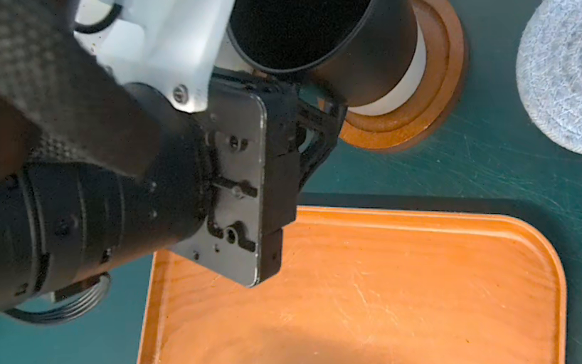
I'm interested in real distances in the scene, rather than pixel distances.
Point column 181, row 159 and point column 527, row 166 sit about 192 millimeters from each other.
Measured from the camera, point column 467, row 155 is 279 millimeters away.
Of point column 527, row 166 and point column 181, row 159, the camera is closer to point column 181, row 159.
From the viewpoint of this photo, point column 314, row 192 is 342 millimeters away.
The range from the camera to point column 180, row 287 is 401 millimeters.
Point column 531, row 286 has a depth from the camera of 240 millimeters.
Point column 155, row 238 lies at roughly 163 millimeters from the camera.
